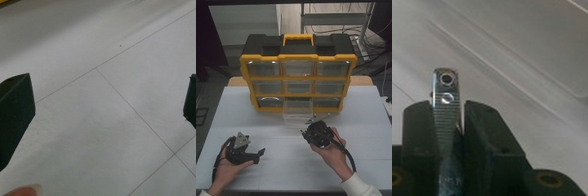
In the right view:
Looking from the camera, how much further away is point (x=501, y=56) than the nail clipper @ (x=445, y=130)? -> About 0.129 m
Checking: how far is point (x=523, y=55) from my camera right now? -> About 0.192 m
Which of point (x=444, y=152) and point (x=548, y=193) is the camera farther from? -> Point (x=444, y=152)
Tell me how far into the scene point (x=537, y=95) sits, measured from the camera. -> About 0.212 m
